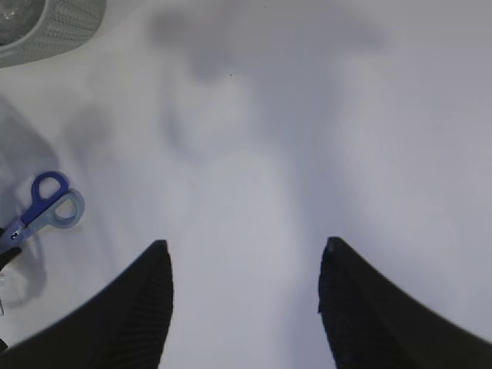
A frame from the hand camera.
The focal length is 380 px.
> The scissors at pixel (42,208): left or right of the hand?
Looks like left.
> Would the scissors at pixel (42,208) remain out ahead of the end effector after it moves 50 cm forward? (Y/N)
N
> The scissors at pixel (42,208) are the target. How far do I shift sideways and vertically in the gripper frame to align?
You'd move 17.1 cm to the left and 9.3 cm down.
